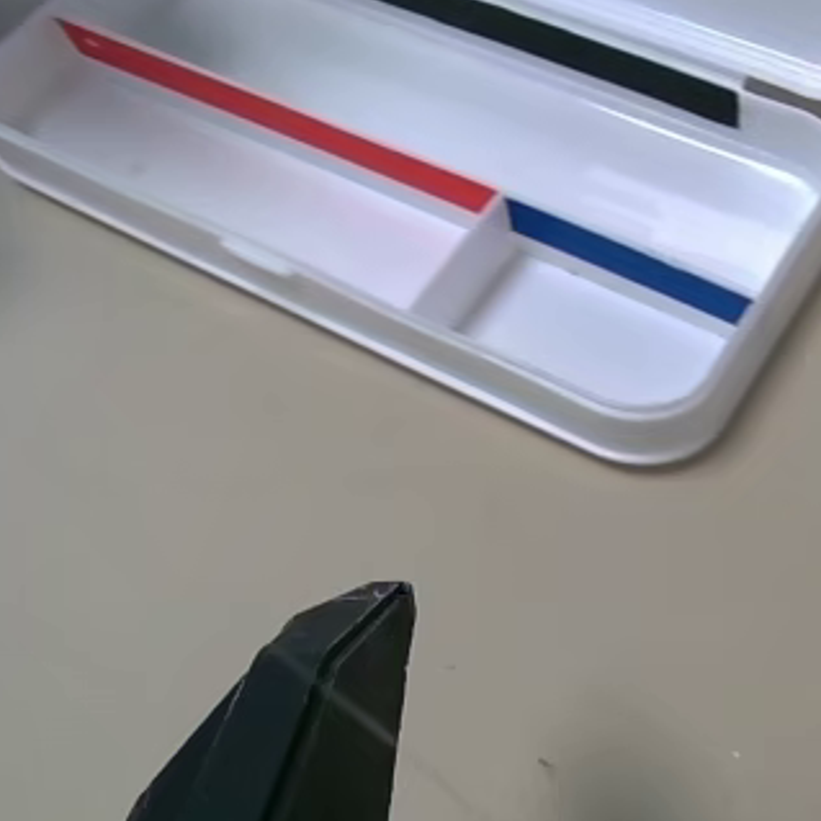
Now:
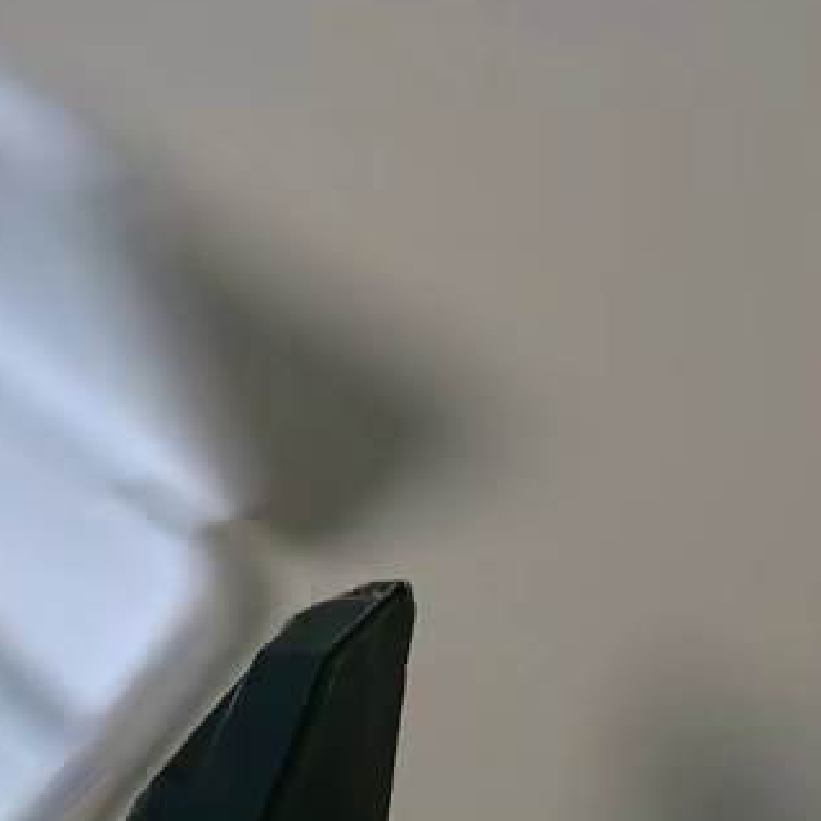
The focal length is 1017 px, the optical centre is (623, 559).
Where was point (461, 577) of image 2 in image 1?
[704, 508]
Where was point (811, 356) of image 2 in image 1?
out of view
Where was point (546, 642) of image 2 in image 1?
[780, 600]
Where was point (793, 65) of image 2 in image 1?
out of view
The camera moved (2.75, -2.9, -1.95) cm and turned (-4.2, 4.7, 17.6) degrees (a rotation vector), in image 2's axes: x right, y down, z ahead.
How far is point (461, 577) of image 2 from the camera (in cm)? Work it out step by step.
Same point in image 1: (704, 508)
Lens distortion: small
Without the rotation = (704, 508) rotated by (4.2, -4.7, -17.6) degrees = (591, 425)
Shift in y = 425 - 577 = -152 px
Pixels from centre = 425 - 559 = -134 px
Depth = (focal length · move down - pixels from centre · move ahead) / shift = (1017 · (-2.9) - (-134) · (-1.95)) / (-152) = (-2949.3 - 261.3) / (-152) = -3210.6 / (-152) = 21.1 cm
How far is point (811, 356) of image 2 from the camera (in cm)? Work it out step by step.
Same point in image 1: out of view, so can't triangulate
Depth by eye ≈ 21.8 cm
